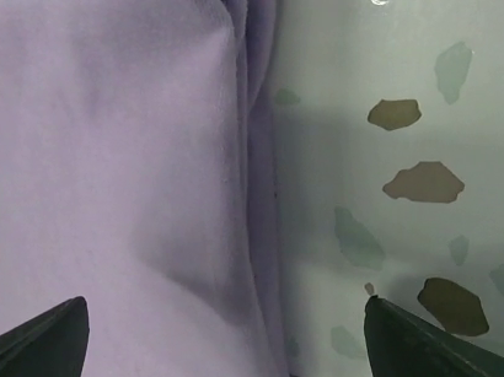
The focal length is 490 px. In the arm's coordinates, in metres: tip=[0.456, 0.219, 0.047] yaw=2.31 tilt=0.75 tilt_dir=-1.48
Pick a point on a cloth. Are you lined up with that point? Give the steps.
Cloth: pixel (85, 84)
Spot straight below the gripper: (232, 303)
Gap right in the image ≈ -0.059 m
Gap up in the image ≈ 0.062 m
Image right, in the arm's axes = (cos(yaw), sin(yaw)) = (cos(2.31), sin(2.31)) = (-0.674, 0.739)
Image up, in the arm's axes = (-sin(yaw), cos(yaw)) = (-0.739, -0.674)
Move = gap right × image right + gap up × image up = -0.059 × (-0.674, 0.739) + 0.062 × (-0.739, -0.674) = (-0.006, -0.085) m
Target = tip + move = (0.456, 0.219) + (-0.006, -0.085) = (0.450, 0.134) m
Length of the move = √((-0.006)² + (-0.085)²) = 0.085 m
Lined up (within 0.02 m)? 0.085 ≥ 0.02, so no
